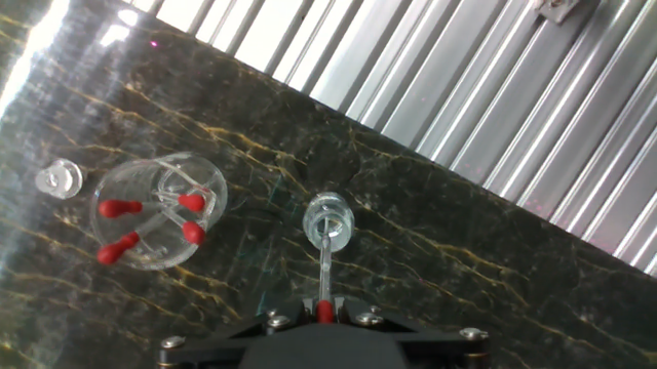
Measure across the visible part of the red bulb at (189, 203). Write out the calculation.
True size ≈ 2.5 cm
Opposite edges: (179, 203), (204, 203)
Size in the image = 204 − 179 = 25 px
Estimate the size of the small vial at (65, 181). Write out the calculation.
True size ≈ 4.0 cm
Opposite edges: (43, 170), (79, 188)
Size in the image = √((79 − 43)² + (188 − 170)²) = 40 px
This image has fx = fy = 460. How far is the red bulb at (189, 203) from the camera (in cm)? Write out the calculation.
Distance = focal length × true size / size in the image = 460 × 2.5 / 25 = 46.0 cm
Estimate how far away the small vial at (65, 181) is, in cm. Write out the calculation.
Distance = focal length × true size / size in the image = 460 × 4.0 / 40 = 46.0 cm
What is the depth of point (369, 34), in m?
0.46
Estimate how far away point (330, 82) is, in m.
0.46
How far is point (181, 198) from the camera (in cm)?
45.2
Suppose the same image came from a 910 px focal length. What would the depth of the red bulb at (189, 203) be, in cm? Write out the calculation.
Distance = focal length × true size / size in the image = 910 × 2.5 / 25 = 91.0 cm
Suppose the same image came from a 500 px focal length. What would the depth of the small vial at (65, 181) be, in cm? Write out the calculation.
Distance = focal length × true size / size in the image = 500 × 4.0 / 40 = 50.0 cm
